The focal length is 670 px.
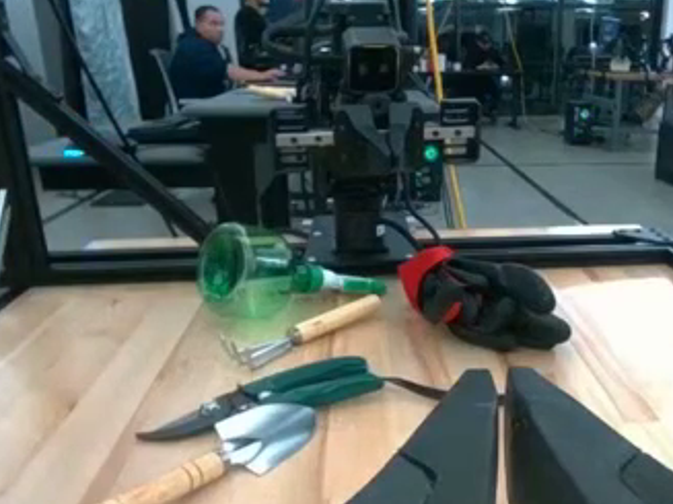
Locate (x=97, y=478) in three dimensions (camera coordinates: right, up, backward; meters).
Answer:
(-0.144, -0.139, -0.426)

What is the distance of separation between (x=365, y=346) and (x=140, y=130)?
964mm

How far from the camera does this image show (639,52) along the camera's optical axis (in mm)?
5700

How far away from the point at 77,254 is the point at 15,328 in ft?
0.59

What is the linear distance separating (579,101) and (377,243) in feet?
19.45

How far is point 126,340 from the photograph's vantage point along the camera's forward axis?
0.63m

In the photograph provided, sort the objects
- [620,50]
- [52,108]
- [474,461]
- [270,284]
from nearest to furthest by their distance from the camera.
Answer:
[474,461], [270,284], [52,108], [620,50]

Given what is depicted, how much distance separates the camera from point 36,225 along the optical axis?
0.77m

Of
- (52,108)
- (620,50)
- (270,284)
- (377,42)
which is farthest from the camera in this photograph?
(620,50)

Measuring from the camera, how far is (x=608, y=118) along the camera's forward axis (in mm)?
6222

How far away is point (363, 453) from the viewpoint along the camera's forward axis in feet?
1.40

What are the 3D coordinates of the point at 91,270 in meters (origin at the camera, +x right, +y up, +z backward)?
(-0.268, -0.022, -0.790)

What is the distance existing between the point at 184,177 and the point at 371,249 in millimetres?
594

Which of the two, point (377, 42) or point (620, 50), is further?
point (620, 50)

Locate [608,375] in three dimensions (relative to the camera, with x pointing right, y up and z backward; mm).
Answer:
(215, -98, -499)

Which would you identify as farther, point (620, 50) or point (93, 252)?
point (620, 50)

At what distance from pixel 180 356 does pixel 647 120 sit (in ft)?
21.91

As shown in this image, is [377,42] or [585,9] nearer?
[377,42]

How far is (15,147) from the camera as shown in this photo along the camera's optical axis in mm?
743

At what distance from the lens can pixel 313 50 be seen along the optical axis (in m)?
0.64

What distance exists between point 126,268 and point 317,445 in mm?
425

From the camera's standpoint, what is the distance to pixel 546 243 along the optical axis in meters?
0.81

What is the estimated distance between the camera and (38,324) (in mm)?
680
